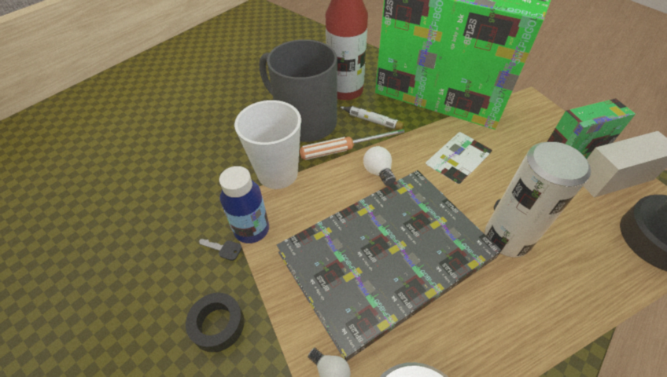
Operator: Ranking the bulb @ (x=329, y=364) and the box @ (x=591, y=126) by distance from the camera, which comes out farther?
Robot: the box
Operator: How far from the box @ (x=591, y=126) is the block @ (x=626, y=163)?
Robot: 5.9 cm
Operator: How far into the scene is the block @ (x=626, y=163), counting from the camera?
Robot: 43.6 cm
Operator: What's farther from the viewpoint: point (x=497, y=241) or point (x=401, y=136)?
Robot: point (x=401, y=136)
